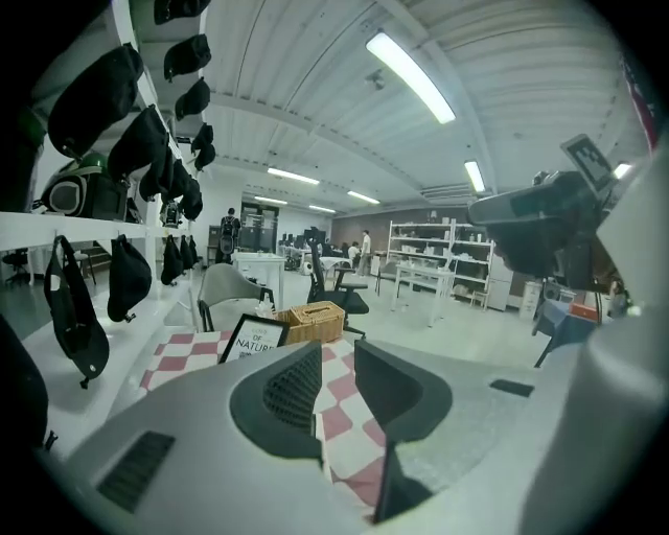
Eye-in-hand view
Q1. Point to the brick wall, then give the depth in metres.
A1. Brick wall not found.

